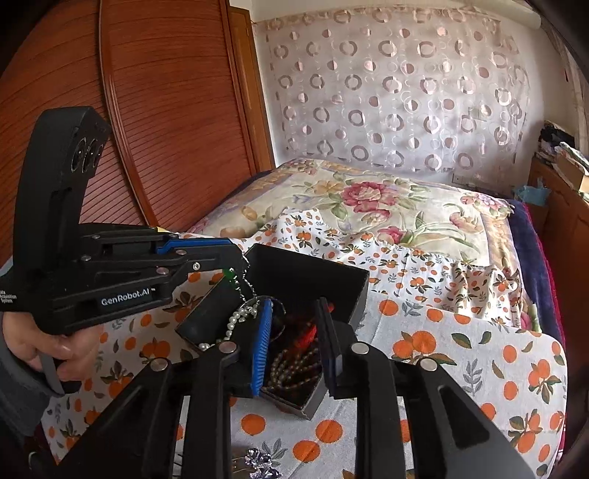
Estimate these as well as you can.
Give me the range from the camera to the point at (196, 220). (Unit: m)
about 1.02 metres
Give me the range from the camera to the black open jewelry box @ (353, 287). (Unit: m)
about 0.20 metres
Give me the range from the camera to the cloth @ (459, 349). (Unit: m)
about 0.16 metres
